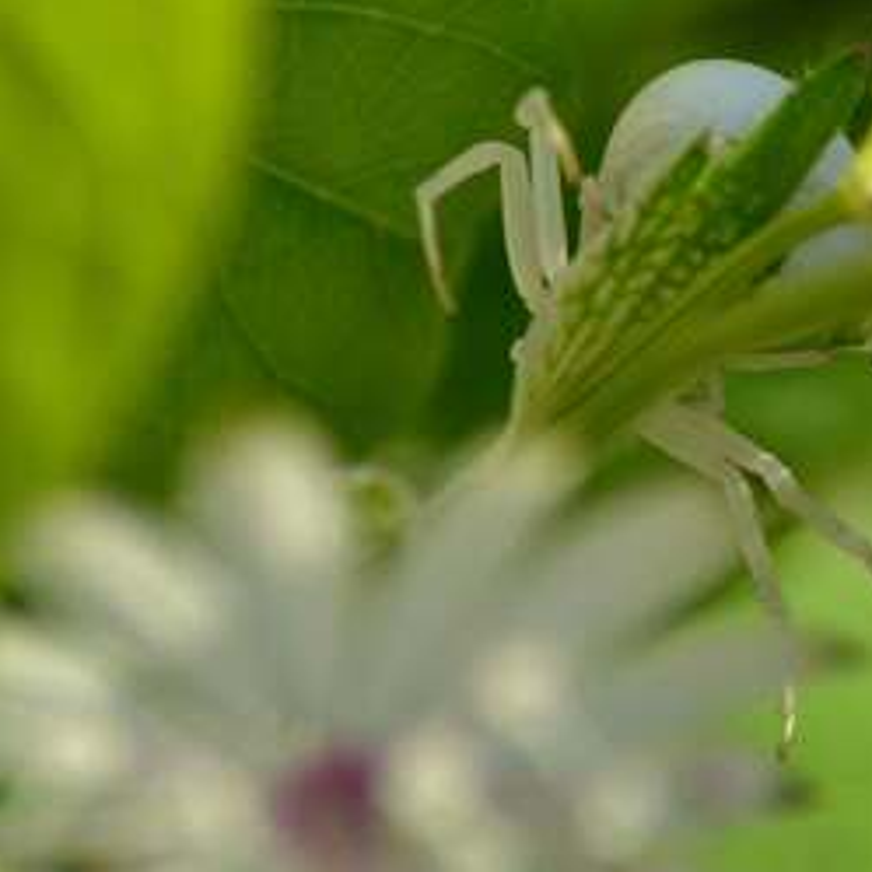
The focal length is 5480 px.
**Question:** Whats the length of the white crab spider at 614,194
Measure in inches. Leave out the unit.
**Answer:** 0.7

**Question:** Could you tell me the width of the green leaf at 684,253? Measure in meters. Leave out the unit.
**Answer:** 0.003

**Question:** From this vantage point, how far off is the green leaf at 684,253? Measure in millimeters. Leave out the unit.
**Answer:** 140

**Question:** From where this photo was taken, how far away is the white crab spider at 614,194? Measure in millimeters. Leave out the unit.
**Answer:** 153

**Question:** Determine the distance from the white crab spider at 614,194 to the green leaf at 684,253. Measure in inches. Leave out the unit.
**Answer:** 0.5

